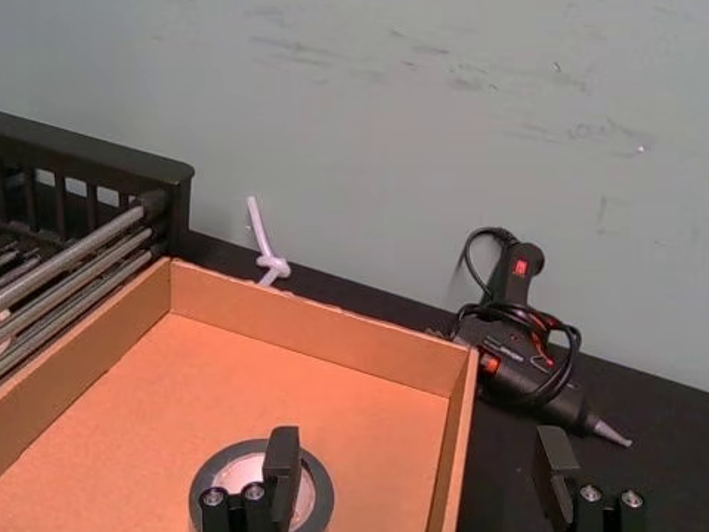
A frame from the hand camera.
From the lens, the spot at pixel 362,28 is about 375 mm away.
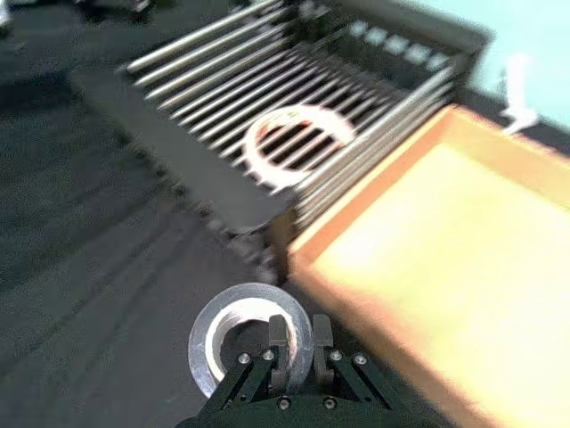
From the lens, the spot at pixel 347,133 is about 310 mm away.
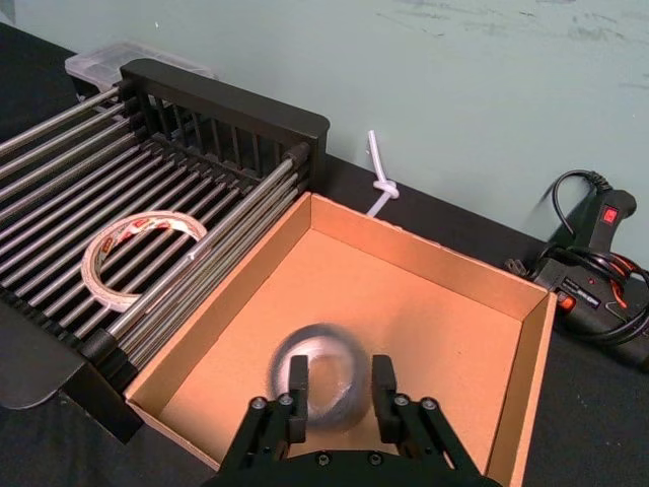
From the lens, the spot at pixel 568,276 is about 278 mm away.
